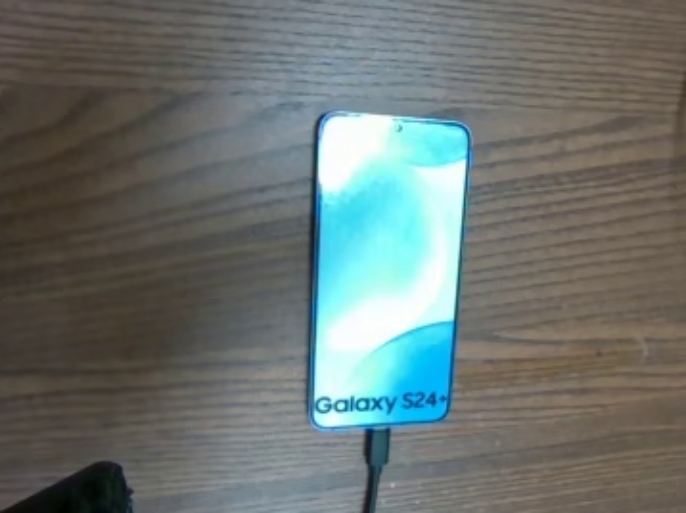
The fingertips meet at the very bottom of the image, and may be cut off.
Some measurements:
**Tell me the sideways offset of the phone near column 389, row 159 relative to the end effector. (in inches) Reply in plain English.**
About 0.8 inches to the left.

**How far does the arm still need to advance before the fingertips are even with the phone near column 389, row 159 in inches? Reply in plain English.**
8.7 inches.

